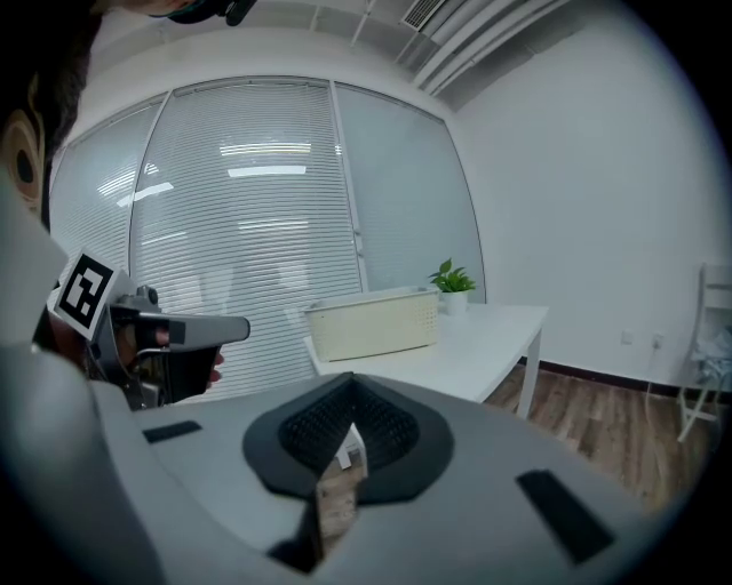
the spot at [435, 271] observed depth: 100.1 centimetres
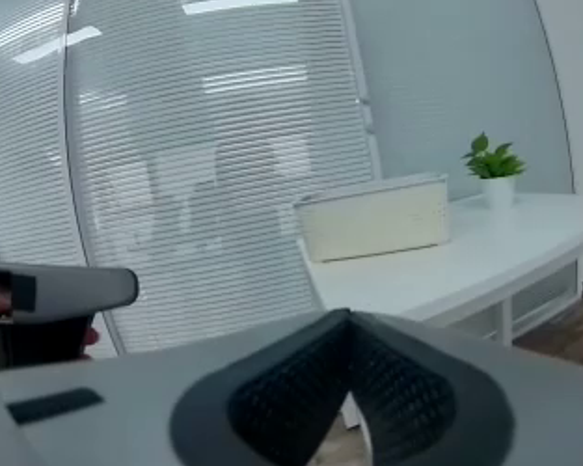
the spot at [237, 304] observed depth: 101.6 centimetres
